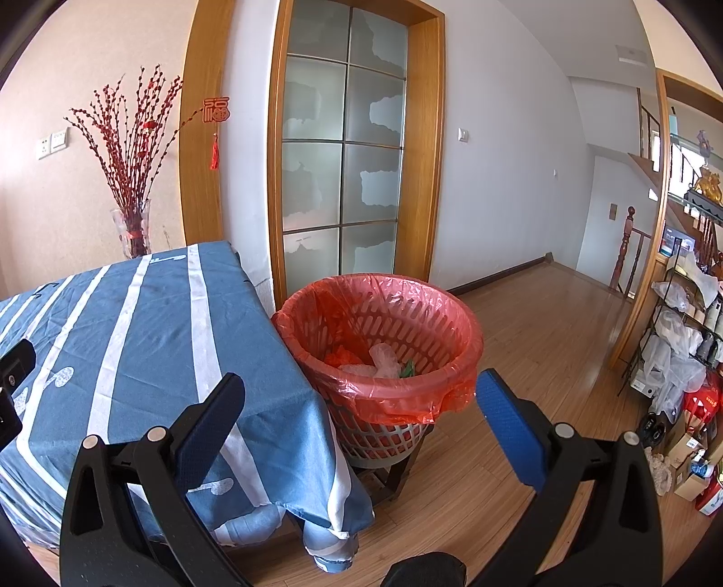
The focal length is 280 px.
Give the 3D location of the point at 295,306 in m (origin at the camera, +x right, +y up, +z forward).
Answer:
(-0.095, -0.019, 0.399)

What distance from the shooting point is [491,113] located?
5.216ft

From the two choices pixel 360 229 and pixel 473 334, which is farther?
pixel 360 229

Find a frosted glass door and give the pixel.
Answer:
(343, 180)

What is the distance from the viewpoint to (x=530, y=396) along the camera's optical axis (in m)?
1.186

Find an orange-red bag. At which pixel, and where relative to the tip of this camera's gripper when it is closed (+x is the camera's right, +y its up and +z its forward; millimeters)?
(384, 356), offset (41, -74, 352)

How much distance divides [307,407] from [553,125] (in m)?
3.628

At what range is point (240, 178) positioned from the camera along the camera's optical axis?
960 mm

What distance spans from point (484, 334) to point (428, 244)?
2.277 feet

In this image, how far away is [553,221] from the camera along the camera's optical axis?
2.903 meters

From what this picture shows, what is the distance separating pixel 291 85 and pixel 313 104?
0.173 metres

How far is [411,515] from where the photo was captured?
0.694 metres

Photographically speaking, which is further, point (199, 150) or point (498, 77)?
point (498, 77)

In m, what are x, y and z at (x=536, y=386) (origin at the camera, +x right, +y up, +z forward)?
(0.958, -0.506, 1.247)

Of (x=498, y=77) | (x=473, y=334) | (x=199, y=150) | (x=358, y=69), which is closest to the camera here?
(x=473, y=334)

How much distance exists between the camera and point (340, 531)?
27.0cm

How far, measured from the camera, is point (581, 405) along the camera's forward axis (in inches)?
42.80

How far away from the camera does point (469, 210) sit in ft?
6.019

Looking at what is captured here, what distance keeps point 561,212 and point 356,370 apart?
3.988 m
